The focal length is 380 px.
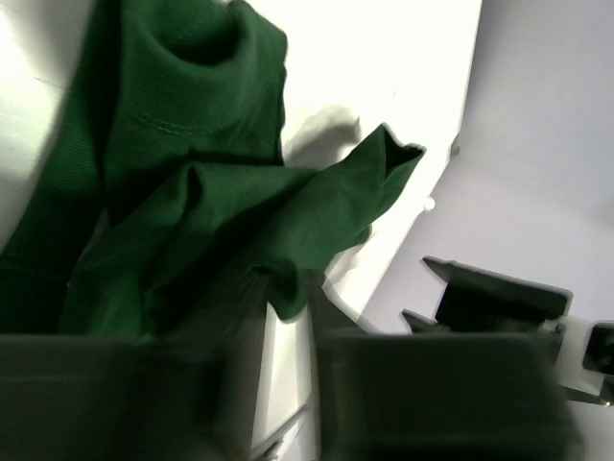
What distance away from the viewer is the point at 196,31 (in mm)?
107

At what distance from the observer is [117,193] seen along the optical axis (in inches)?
4.93

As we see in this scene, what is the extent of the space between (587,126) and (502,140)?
0.624ft

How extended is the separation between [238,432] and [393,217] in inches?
22.83

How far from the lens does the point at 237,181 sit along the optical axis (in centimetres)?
14.8

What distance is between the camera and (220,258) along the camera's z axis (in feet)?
0.555

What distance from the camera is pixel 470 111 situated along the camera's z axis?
2.387 feet

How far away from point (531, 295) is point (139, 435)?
0.353m

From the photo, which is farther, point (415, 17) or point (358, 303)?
point (358, 303)

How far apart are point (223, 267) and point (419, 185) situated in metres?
0.578

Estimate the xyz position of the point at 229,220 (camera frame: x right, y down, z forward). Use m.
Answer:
(-0.029, -0.006, 0.156)

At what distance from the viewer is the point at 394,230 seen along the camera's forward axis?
27.78 inches

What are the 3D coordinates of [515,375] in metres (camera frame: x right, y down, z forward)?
(0.019, 0.012, 0.032)

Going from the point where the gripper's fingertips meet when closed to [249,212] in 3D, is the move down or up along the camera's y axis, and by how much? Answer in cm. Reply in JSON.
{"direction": "up", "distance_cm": 2.6}

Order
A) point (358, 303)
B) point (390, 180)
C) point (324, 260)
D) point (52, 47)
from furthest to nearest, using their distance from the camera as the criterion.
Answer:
point (358, 303) → point (390, 180) → point (324, 260) → point (52, 47)

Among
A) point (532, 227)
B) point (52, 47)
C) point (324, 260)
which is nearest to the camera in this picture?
point (52, 47)

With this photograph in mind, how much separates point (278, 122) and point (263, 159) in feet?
0.063

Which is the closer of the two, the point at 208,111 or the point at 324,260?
the point at 208,111

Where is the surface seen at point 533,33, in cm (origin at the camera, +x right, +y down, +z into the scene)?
(29.5, -25.3, 46.9)

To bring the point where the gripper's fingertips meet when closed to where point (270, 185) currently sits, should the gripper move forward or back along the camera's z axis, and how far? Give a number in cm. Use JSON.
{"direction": "forward", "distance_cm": 1.9}

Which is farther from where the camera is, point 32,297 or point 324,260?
point 324,260

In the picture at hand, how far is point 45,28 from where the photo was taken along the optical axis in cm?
9.4

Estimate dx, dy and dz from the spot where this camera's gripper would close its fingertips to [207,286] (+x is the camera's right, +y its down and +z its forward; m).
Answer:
(-0.037, 0.007, 0.023)

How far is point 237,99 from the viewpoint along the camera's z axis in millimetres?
120

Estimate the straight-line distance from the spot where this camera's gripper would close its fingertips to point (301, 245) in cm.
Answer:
2.5

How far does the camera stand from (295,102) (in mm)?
203

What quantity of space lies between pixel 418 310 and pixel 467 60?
60.0 centimetres
